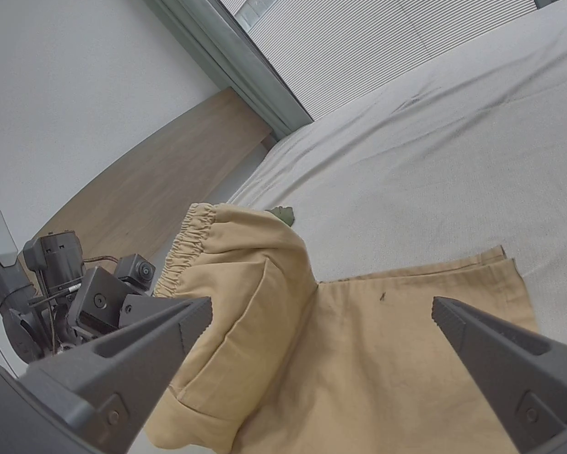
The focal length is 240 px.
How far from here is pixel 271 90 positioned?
1183mm

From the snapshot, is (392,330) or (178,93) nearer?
(392,330)

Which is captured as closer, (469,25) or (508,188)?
(508,188)

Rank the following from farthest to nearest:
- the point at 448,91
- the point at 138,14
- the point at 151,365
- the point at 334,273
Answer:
the point at 138,14
the point at 448,91
the point at 334,273
the point at 151,365

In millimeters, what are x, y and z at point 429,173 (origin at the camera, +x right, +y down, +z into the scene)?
(219, -74, 307)

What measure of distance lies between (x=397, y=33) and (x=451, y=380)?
1.194 metres

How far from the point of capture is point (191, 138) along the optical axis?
3.626 feet

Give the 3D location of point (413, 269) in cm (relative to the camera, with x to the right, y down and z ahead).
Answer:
(13.6, 4.9, 23.0)

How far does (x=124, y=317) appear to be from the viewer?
0.165m

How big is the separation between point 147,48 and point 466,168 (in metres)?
1.568

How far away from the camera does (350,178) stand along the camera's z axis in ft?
1.559

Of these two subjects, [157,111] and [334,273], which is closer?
[334,273]

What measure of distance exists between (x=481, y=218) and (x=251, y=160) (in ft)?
4.267

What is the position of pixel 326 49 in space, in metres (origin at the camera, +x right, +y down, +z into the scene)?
(0.192, -0.873, 0.957)

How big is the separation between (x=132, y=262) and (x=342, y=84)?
1.223 metres

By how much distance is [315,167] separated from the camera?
645 mm

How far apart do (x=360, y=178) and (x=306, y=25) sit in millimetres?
1004

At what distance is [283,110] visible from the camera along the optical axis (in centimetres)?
126.1

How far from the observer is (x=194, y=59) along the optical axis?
1203mm

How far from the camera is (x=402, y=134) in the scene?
43.5cm

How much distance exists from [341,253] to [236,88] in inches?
50.84

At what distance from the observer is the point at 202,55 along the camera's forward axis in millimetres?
1155

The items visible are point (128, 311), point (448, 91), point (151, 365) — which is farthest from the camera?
point (448, 91)
